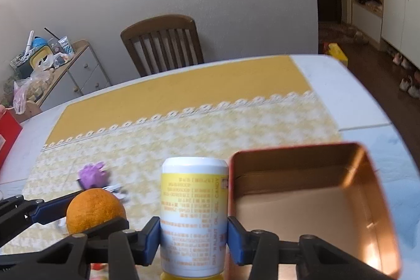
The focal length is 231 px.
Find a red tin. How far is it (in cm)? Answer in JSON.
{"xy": [317, 200], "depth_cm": 27.6}
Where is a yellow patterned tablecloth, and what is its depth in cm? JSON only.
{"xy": [199, 129], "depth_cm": 41.4}
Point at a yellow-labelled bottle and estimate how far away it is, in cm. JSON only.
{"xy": [194, 216], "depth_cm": 11.1}
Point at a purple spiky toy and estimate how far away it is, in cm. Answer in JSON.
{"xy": [92, 175], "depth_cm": 36.0}
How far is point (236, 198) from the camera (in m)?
0.308
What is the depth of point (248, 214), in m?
0.292
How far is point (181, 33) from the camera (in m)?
1.003
